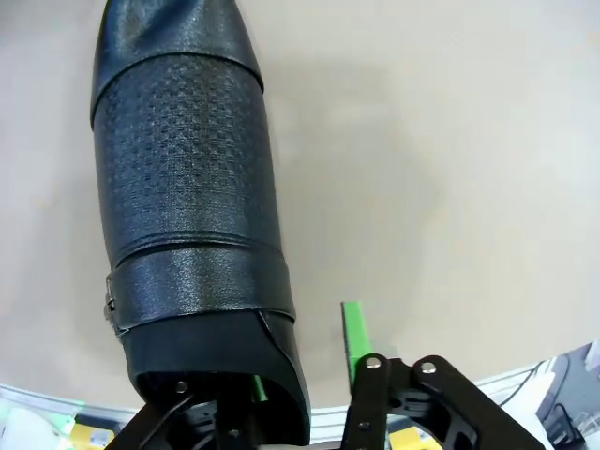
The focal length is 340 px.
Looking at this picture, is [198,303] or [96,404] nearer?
[198,303]

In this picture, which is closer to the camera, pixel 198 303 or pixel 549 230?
pixel 198 303

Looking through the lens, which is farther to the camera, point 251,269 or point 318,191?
point 318,191

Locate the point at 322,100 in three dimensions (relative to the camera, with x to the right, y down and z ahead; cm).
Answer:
(1.1, -6.6, 16.6)

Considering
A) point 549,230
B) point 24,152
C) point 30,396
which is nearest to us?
point 24,152

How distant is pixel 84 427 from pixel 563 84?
684 mm

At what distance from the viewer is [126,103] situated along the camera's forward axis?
0.364 ft

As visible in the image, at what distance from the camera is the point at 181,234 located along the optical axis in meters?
0.104

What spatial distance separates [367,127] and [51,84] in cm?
18.1

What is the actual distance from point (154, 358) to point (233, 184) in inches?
2.52

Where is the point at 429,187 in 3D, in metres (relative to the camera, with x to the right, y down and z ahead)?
(0.074, -0.024, 0.188)

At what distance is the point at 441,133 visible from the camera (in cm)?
17.8

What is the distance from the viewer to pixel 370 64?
0.530ft

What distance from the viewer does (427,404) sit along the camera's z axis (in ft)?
0.318

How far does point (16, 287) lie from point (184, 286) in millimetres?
188

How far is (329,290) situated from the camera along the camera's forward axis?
8.03 inches

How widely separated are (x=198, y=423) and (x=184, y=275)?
53mm

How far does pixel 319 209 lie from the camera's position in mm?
186

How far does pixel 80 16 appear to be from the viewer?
0.433 ft

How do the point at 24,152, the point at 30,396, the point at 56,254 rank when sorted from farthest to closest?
the point at 30,396
the point at 56,254
the point at 24,152

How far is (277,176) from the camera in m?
0.177

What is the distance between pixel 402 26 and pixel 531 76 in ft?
0.314

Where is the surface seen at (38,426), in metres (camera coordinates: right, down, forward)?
(-0.437, 0.325, 0.371)
